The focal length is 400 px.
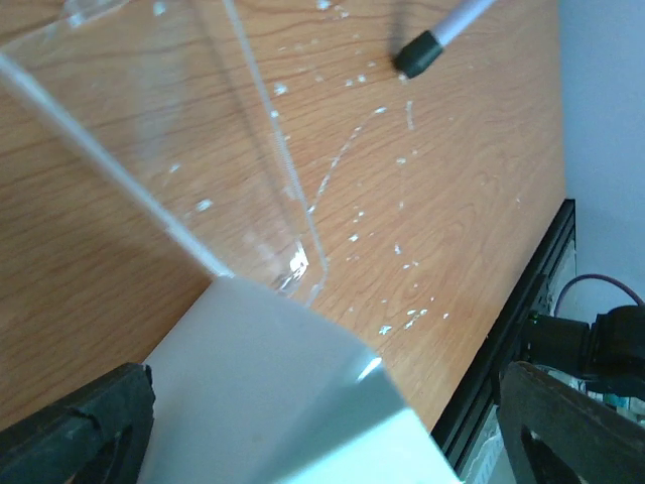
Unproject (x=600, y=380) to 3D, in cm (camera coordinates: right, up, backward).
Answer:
(28.3, -13.9, -39.3)

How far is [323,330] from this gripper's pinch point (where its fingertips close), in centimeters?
1.4

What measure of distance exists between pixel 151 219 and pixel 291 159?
7.4 cm

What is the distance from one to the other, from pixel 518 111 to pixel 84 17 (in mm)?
432

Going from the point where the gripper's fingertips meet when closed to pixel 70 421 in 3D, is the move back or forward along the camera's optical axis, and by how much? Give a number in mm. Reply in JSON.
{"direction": "back", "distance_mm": 29}

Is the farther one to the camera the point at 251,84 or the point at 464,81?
the point at 464,81

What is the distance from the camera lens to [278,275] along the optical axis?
7.44 inches

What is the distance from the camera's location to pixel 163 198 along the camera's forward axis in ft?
0.476

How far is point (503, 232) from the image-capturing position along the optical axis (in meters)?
0.422

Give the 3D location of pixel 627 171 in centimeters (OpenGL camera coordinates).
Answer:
(47.0, 10.9, -59.5)

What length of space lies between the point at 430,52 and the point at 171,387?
226mm

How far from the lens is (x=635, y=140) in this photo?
1.869 feet

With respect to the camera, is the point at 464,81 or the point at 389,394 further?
the point at 464,81

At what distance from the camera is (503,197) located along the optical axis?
0.414m

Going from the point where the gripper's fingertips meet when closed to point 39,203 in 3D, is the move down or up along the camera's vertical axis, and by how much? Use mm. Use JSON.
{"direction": "up", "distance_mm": 47}

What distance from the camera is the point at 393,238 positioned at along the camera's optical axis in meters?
0.262

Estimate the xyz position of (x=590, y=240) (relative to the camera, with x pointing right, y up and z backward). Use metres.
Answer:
(0.471, 0.005, -0.678)

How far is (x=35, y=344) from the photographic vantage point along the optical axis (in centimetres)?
11.9

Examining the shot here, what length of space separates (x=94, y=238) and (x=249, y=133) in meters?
0.076

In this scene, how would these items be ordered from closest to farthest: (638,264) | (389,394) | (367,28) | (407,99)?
(389,394) → (367,28) → (407,99) → (638,264)

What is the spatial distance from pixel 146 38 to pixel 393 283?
0.646ft

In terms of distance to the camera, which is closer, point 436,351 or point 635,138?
point 436,351

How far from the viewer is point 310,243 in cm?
20.4

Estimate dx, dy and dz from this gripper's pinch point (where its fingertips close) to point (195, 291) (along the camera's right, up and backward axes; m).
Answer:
(-0.051, 0.015, -0.062)

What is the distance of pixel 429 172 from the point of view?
0.961 ft

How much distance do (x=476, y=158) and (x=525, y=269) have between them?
9.19 inches

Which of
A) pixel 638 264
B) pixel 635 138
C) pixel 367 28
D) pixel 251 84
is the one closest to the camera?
pixel 251 84
